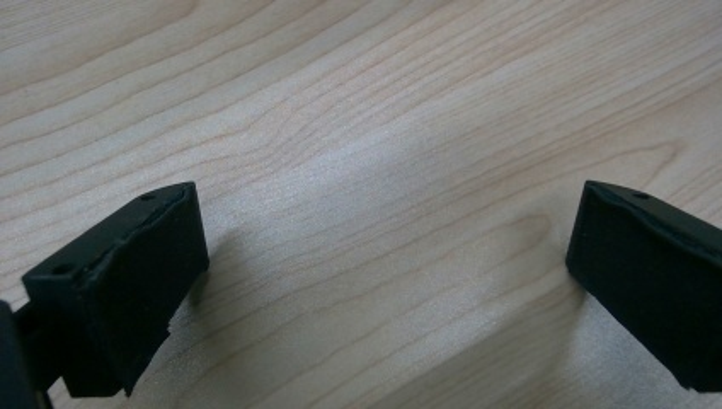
**Question:** Depth reading at the spot at pixel [394, 74], in cm? No need to be exact. Use a full sentence.
**Answer:** As far as I can tell, the spot at pixel [394, 74] is 12 centimetres from the camera.

**Question:** Compute the depth of the spot at pixel [206, 358] in camera coordinates. Use cm. No need to be exact. Use a full sentence.
**Answer:** As far as I can tell, the spot at pixel [206, 358] is 9 centimetres from the camera.

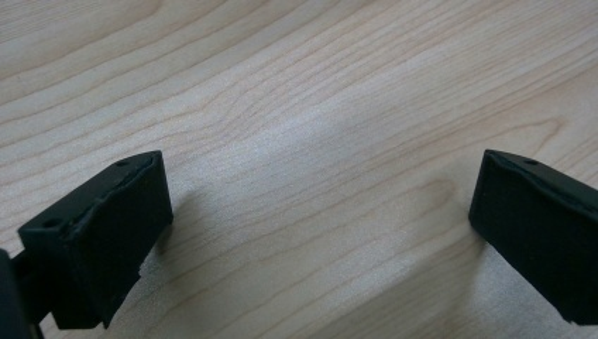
**Question:** Depth reading at the spot at pixel [23, 168], in cm? No need to be exact. Use a full sentence.
**Answer:** As far as I can tell, the spot at pixel [23, 168] is 10 centimetres from the camera.

**Question:** Compute the depth of the spot at pixel [514, 228] in camera coordinates. Use cm. No need to be exact. Use a full sentence.
**Answer:** As far as I can tell, the spot at pixel [514, 228] is 7 centimetres from the camera.

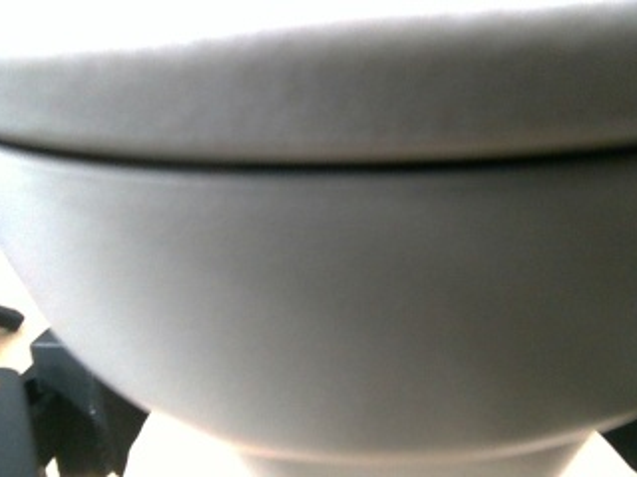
**Question:** Depth reading at the spot at pixel [381, 181], in cm? No need to be exact. Use a full sentence.
**Answer:** As far as I can tell, the spot at pixel [381, 181] is 4 centimetres from the camera.

**Question:** Compute the depth of the spot at pixel [78, 390] in camera coordinates. Use cm. No need to be exact. Use a full sentence.
**Answer:** As far as I can tell, the spot at pixel [78, 390] is 8 centimetres from the camera.

